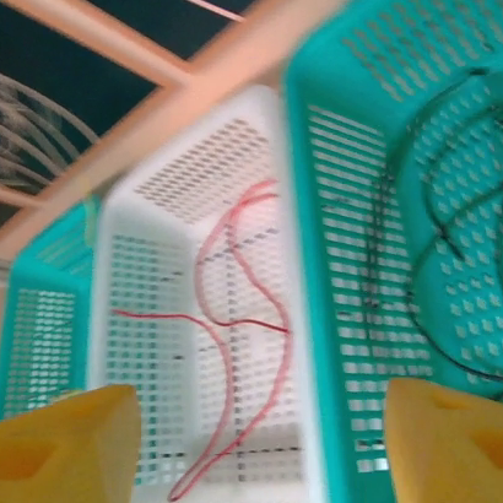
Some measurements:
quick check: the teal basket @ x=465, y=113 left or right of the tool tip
right
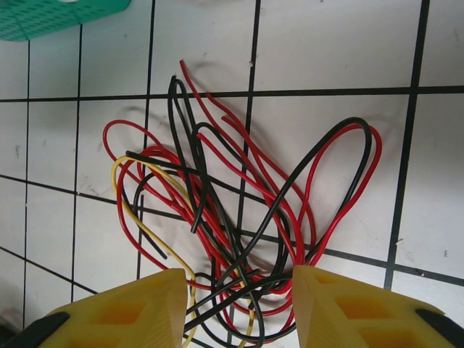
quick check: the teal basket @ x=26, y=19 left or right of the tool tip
left
